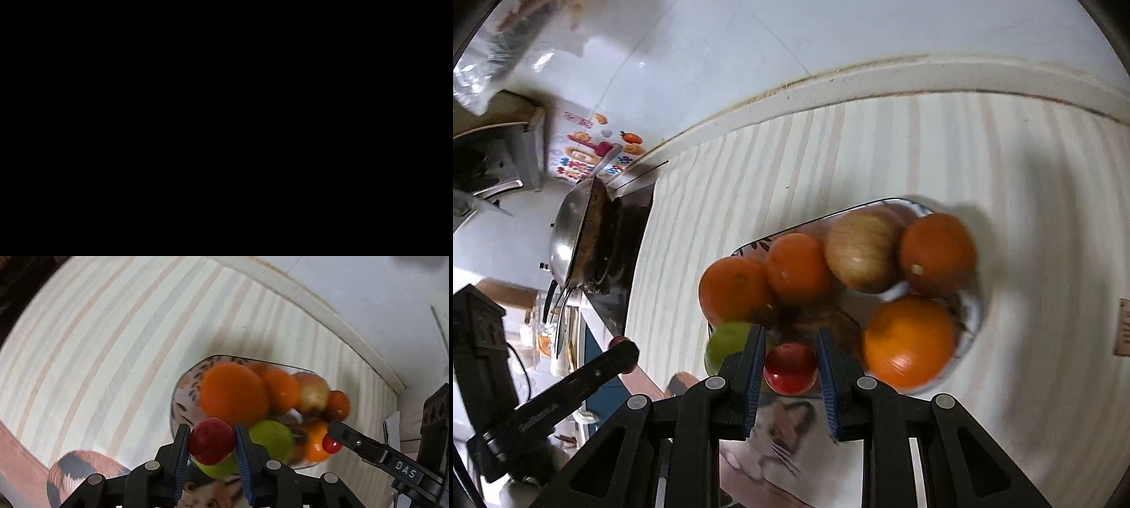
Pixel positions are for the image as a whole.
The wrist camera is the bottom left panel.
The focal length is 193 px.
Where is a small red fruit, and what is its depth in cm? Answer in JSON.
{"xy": [211, 441], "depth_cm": 11.0}
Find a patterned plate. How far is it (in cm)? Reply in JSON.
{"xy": [181, 398], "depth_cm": 23.6}
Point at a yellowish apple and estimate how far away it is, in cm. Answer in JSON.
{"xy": [312, 392], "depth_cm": 23.8}
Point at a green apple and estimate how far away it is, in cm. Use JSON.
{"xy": [271, 438], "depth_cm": 16.9}
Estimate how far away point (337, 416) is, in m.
0.239
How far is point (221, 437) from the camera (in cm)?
11.2
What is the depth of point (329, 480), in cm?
6.1
